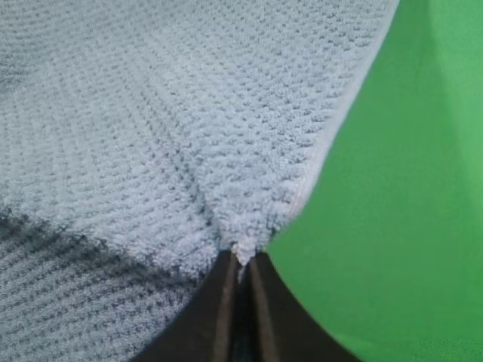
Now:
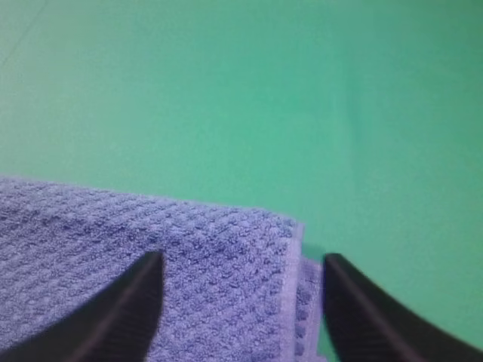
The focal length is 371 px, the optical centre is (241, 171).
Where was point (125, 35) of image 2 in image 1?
out of view
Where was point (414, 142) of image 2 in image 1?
out of view
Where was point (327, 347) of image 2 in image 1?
on the gripper
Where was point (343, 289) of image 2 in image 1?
on the gripper
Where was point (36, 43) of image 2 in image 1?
out of view
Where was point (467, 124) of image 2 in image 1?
out of view
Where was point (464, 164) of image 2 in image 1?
out of view
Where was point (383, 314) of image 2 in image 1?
on the gripper
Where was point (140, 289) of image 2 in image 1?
on the gripper
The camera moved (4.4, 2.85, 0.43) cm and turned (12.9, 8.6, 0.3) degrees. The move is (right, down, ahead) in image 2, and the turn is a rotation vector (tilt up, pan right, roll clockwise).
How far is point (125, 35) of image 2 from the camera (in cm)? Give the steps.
Same point in image 1: out of view, so can't triangulate
Depth ~ 31.6 cm
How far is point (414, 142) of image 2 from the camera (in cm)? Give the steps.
Same point in image 1: out of view, so can't triangulate
Depth ~ 26.4 cm
